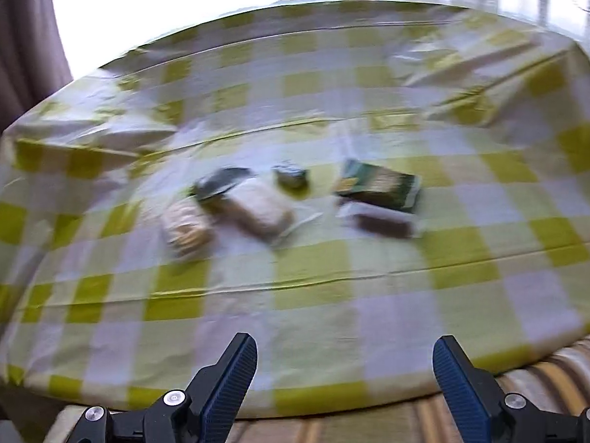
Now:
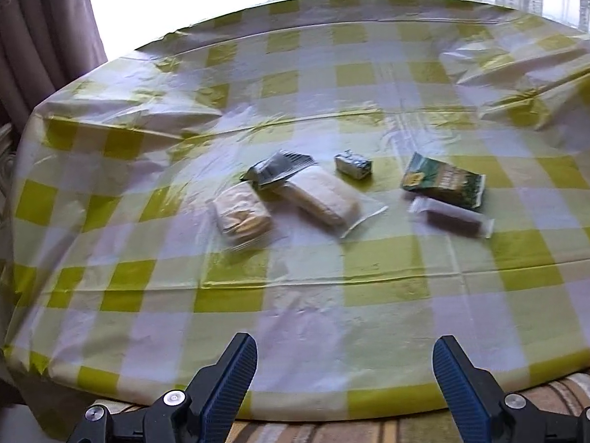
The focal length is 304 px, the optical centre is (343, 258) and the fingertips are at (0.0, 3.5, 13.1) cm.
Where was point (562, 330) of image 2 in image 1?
[497, 326]
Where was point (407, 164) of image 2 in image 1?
[343, 170]
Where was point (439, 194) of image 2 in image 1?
[369, 198]
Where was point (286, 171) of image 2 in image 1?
[225, 184]
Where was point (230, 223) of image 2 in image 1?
[174, 236]
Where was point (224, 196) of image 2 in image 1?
[171, 211]
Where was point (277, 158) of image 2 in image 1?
[219, 172]
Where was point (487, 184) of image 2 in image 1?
[423, 184]
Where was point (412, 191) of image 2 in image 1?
[345, 196]
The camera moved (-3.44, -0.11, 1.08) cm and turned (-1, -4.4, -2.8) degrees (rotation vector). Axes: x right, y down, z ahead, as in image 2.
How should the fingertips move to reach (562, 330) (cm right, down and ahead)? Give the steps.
Match in image 1: (497, 326)
Lens distortion: too large to triangulate
Depth by eye ≈ 16.5 cm
Right of the camera ≈ 15.1 cm
Down from the camera ≈ 5.0 cm
From the fingertips = (right, down, depth) − fingertips = (15.1, 5.0, 16.5) − (0.0, 3.5, 13.1) = (15.1, 1.5, 3.4) cm
If I closed now, would that point be between the fingertips? no
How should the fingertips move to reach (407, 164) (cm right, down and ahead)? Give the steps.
Match in image 1: (343, 170)
Lens distortion: too large to triangulate
Depth by eye ≈ 28.5 cm
Right of the camera ≈ 6.3 cm
Down from the camera ≈ -9.2 cm
From the fingertips = (right, down, depth) − fingertips = (6.3, -9.2, 28.5) − (0.0, 3.5, 13.1) = (6.3, -12.7, 15.4) cm
If I closed now, would that point be between the fingertips? no
